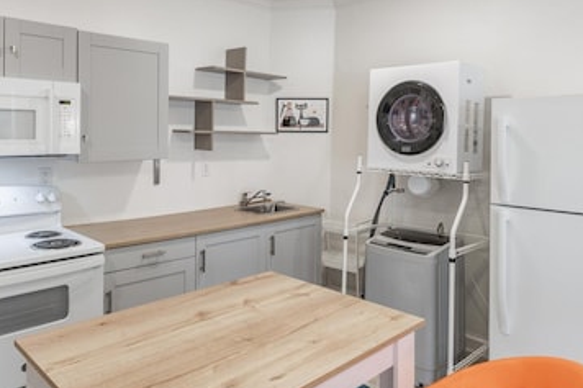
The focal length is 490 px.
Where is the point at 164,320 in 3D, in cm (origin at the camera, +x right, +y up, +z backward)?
(-40, -40, -152)

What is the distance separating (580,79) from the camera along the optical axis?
3031 mm

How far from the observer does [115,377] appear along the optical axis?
116 cm

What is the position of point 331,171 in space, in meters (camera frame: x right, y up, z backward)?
(0.32, 0.20, -4.23)

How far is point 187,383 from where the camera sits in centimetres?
116

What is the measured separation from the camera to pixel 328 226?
4.20 metres

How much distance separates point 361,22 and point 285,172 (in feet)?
4.51

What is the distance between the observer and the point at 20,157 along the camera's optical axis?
269cm

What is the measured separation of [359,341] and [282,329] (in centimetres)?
23

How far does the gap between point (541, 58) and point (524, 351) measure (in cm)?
177

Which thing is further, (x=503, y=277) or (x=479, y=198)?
(x=479, y=198)

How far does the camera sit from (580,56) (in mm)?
3027

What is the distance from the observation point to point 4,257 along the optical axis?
2084mm

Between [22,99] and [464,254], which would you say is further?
[464,254]

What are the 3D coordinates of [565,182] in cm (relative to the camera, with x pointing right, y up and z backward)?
(126, 6, -241)

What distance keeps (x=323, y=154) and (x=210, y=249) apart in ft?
5.02

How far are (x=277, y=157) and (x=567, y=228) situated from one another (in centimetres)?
240

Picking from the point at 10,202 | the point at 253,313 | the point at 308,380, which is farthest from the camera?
the point at 10,202

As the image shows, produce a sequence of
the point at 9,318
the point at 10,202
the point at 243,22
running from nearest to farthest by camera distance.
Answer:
the point at 9,318, the point at 10,202, the point at 243,22

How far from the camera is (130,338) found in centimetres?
138

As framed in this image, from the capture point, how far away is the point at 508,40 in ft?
10.8

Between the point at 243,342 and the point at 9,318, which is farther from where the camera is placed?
the point at 9,318

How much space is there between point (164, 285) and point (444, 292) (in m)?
1.69
